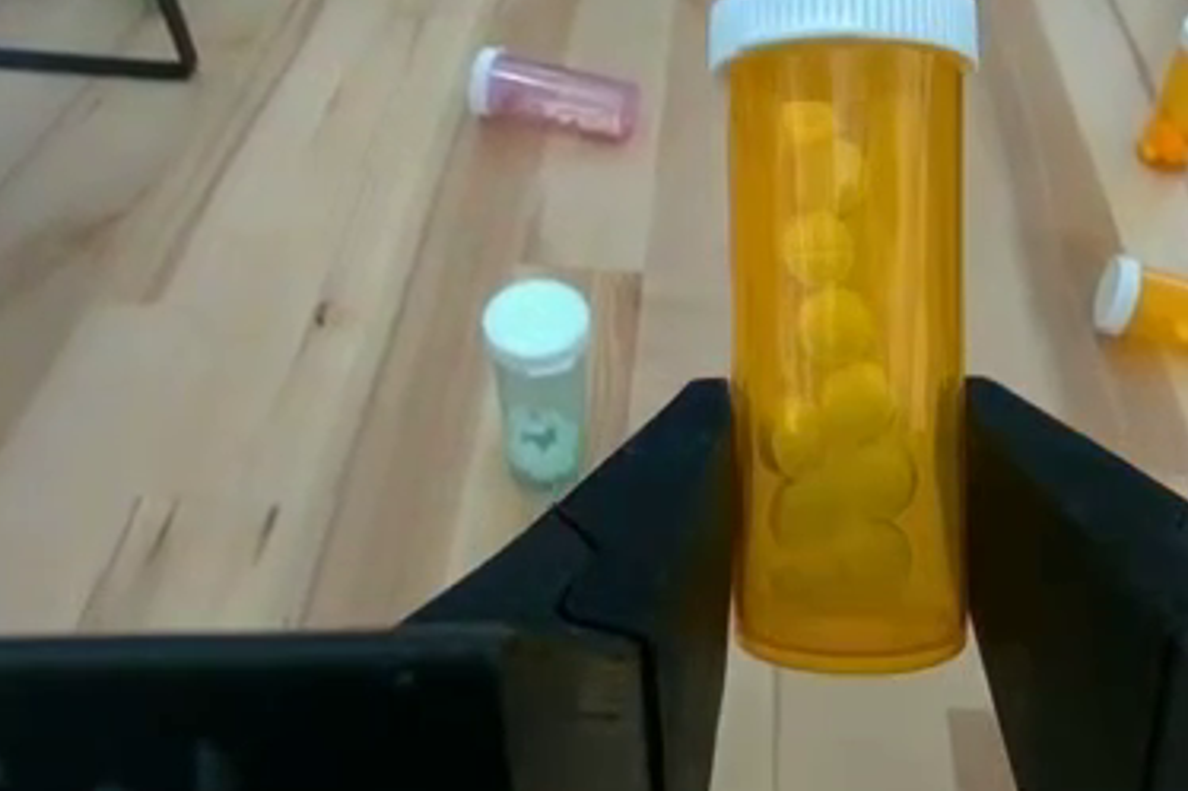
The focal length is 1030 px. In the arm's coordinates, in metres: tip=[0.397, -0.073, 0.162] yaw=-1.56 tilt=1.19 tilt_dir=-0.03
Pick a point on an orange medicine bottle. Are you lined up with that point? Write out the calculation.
Orange medicine bottle: at (846, 274)
Spot straight below the gripper: (836, 430)
Error right in the image ~ -0.002 m
Error up in the image ~ -0.001 m
Image right, in the arm's axes = (cos(yaw), sin(yaw)) = (cos(-1.56), sin(-1.56)) = (0.011, -1.000)
Image up, in the arm's axes = (-sin(yaw), cos(yaw)) = (1.000, 0.011)
Move = error right * image right + error up * image up = -0.002 * (0.011, -1.000) + (-0.001) * (1.000, 0.011) = (-0.001, 0.002) m
Goal = tip + move = (0.397, -0.073) + (-0.001, 0.002) = (0.396, -0.071) m
Distance to move = sqrt((-0.001)**2 + 0.002**2) = 0.002 m
Lined up (within 0.02 m)? 0.002 < 0.02, so yes
